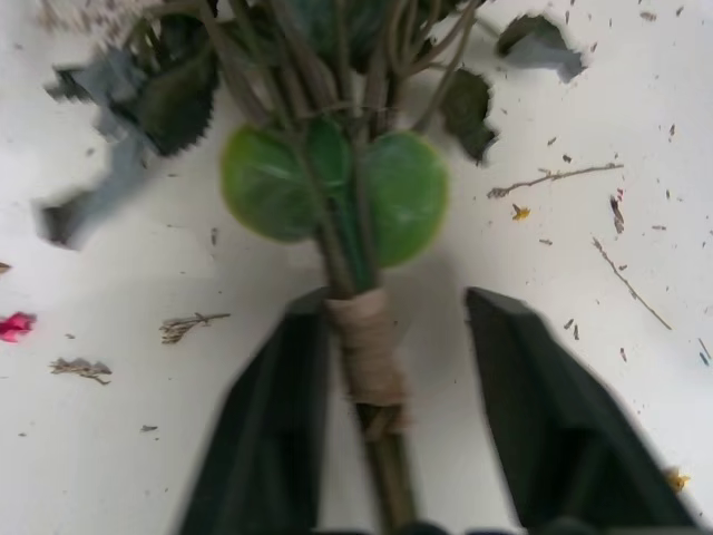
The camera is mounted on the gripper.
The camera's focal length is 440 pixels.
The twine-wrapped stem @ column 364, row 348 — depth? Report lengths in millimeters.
99 mm
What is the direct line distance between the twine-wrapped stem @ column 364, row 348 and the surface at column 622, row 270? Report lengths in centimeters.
9.1 cm
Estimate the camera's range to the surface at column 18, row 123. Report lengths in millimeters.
107 mm
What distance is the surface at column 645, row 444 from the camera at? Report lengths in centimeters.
6.9 cm
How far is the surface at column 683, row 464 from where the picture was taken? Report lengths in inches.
5.2 in
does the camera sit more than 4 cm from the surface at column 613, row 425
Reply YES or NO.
YES
